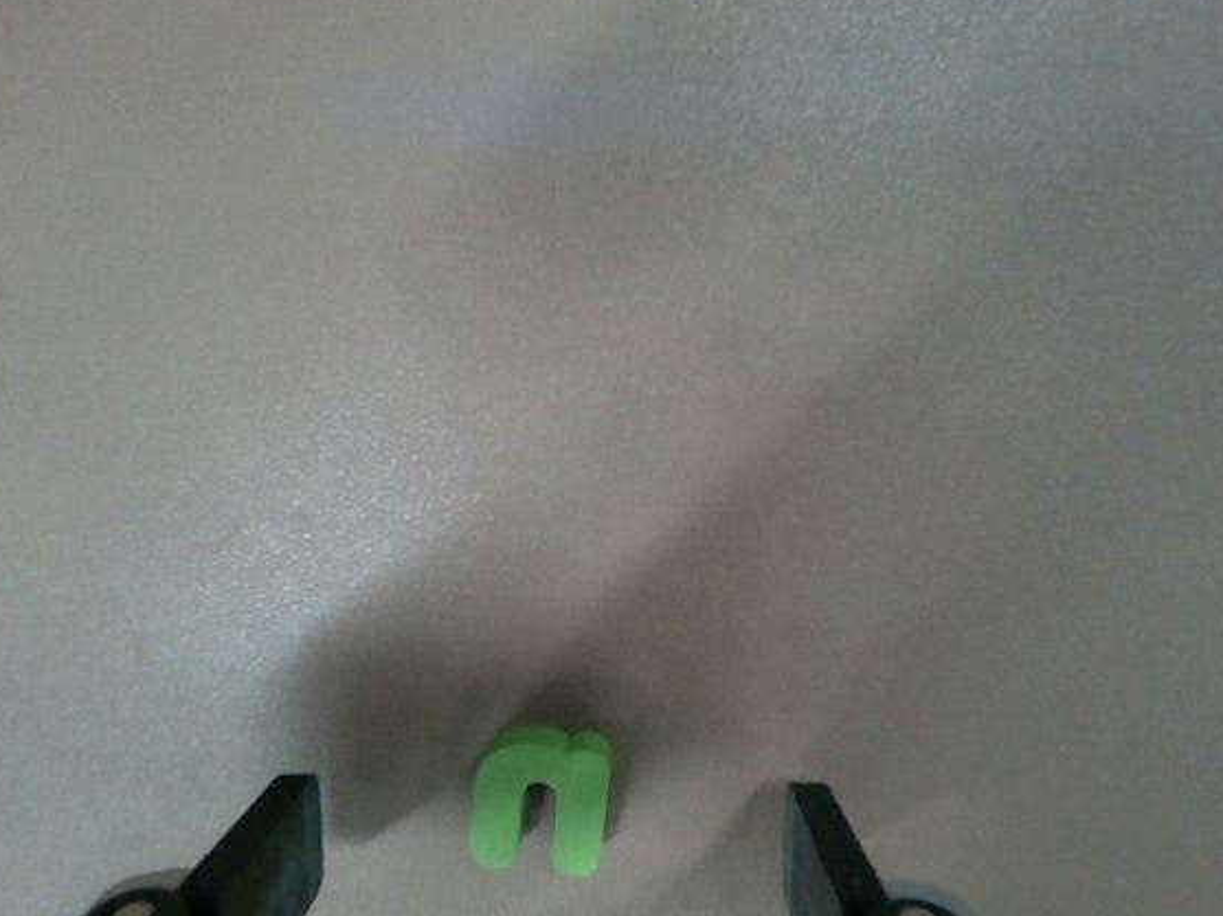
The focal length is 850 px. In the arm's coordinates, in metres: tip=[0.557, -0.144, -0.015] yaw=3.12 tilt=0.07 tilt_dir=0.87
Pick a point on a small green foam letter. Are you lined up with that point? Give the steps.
Small green foam letter: pixel (528, 758)
Where the gripper would land: (552, 827)
Gap right in the picture ≈ -0.001 m
Gap up in the picture ≈ 0.022 m
Picture right, in the arm's axes = (cos(yaw), sin(yaw)) = (cos(3.12), sin(3.12)) = (-1.000, 0.022)
Picture up, in the arm's axes = (-sin(yaw), cos(yaw)) = (-0.022, -1.000)
Move = gap right · picture right + gap up · picture up = -0.001 · (-1.000, 0.022) + 0.022 · (-0.022, -1.000) = (0.001, -0.022) m
Goal = tip + move = (0.557, -0.144) + (0.001, -0.022) = (0.558, -0.166) m
Length of the move = √(0.001² + (-0.022)²) = 0.022 m
Lined up (within 0.02 m)? 0.022 ≥ 0.02, so no
